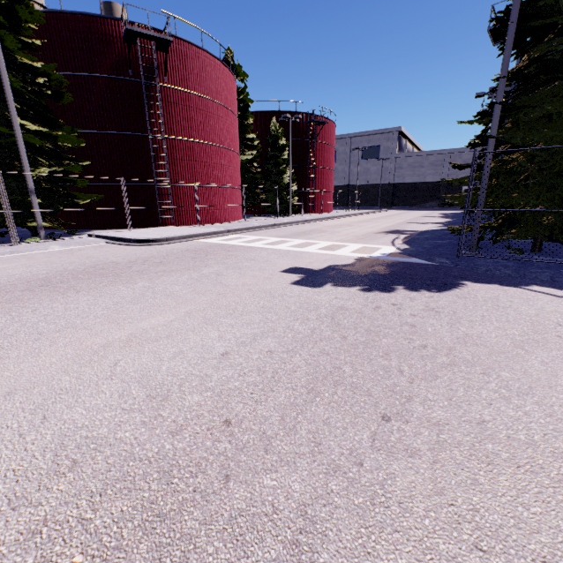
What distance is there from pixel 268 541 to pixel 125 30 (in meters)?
22.6

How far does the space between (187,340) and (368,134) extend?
223 ft

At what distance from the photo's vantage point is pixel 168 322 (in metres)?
4.68

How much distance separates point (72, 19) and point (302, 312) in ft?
74.6

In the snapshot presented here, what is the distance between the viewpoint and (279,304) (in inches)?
214

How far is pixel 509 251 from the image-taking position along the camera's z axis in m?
9.91

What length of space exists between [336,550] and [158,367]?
8.51ft

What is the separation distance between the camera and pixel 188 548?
1.63 m

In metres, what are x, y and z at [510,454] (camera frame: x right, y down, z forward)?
(1.79, 1.36, 2.21)

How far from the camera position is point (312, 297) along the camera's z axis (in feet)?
19.0

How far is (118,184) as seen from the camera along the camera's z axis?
1882 centimetres

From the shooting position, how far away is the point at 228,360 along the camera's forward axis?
11.7 ft

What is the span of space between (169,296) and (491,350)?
5608 millimetres

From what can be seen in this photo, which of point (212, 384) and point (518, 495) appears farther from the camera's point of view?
point (212, 384)

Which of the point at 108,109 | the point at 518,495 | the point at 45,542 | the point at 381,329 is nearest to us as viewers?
the point at 45,542

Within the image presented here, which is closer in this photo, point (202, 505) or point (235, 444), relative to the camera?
point (202, 505)

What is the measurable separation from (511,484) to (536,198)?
955cm

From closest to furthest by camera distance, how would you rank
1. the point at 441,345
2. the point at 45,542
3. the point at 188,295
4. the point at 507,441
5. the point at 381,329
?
the point at 45,542
the point at 507,441
the point at 441,345
the point at 381,329
the point at 188,295

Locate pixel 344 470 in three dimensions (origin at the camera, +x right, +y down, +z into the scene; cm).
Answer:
(47, 140, 209)

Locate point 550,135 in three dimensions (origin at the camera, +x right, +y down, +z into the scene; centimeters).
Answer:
(720, -392, 758)

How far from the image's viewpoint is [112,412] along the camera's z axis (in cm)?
269

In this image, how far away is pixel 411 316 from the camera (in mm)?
4841

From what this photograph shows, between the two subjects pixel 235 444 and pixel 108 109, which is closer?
pixel 235 444
